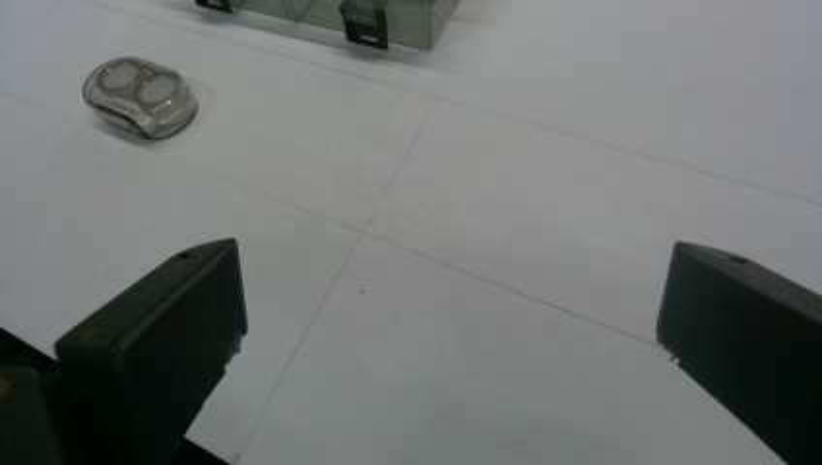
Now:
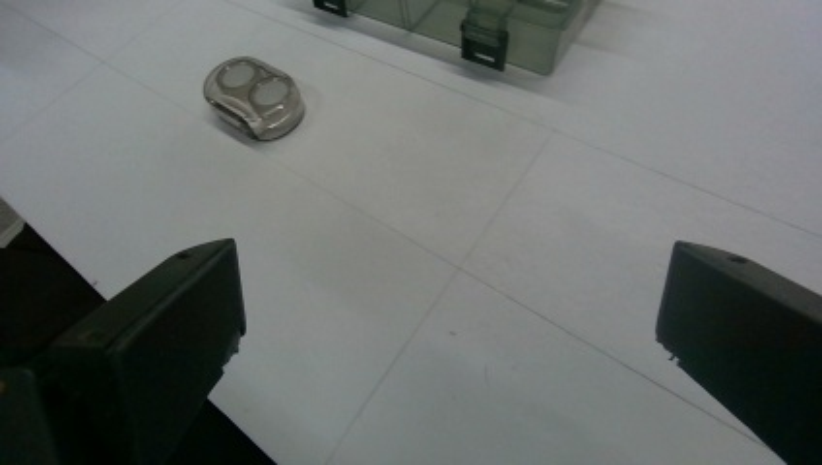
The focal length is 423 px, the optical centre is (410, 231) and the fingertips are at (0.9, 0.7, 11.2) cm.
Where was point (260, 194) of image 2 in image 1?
[159, 191]
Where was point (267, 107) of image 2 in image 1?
[155, 104]
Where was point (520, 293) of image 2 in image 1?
[421, 245]
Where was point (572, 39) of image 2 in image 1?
[447, 15]
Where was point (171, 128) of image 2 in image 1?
[52, 138]
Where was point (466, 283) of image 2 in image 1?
[370, 245]
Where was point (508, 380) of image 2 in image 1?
[418, 325]
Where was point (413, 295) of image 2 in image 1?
[321, 263]
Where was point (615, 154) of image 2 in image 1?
[495, 112]
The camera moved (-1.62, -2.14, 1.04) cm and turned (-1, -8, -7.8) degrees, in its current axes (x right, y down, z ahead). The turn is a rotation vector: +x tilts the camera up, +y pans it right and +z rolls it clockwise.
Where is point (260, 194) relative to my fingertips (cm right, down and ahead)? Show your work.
Match in image 1: (159, 191)
Lens distortion: small
With the camera's turn undone = (159, 191) rotated by (1, 8, 7.8) degrees = (240, 159)
Disparity in y = 159 - 194 = -35 px
Pixels from centre = 159 - 231 = -72 px
Depth = (focal length * move down - pixels from centre * move ahead) / disparity = (423 * (-2.14) - (-72) * 1.04) / (-35) = (-905.22 - (-74.88)) / (-35) = -830.34 / (-35) = 23.7 cm
Right of the camera = (x - centre x) * depth / focal length = (260 - 410) * 23.7 / 423 = -8.4 cm
Down from the camera = (y - centre y) * depth / focal length = (194 - 231) * 23.7 / 423 = -2.1 cm
Offset = (right, down, depth) - fingertips = (-8.4, -2.1, 23.7) - (0.9, 0.7, 11.2) = (-9.3, -2.8, 12.5) cm
Between the fingers? no
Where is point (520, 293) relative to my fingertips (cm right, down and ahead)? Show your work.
Match in image 1: (421, 245)
Lens distortion: small
With the camera's turn undone = (421, 245) rotated by (1, 8, 7.8) degrees = (479, 243)
Disparity in y = 243 - 293 = -50 px
Pixels from centre = 243 - 231 = 12 px
Depth = (focal length * move down - pixels from centre * move ahead) / disparity = (423 * (-2.14) - 12 * 1.04) / (-50) = (-905.22 - 12.48) / (-50) = -917.7 / (-50) = 18.4 cm
Right of the camera = (x - centre x) * depth / focal length = (520 - 410) * 18.4 / 423 = 4.8 cm
Down from the camera = (y - centre y) * depth / focal length = (293 - 231) * 18.4 / 423 = 2.7 cm
Offset = (right, down, depth) - fingertips = (4.8, 2.7, 18.4) - (0.9, 0.7, 11.2) = (3.9, 2.0, 7.2) cm
Between the fingers? no
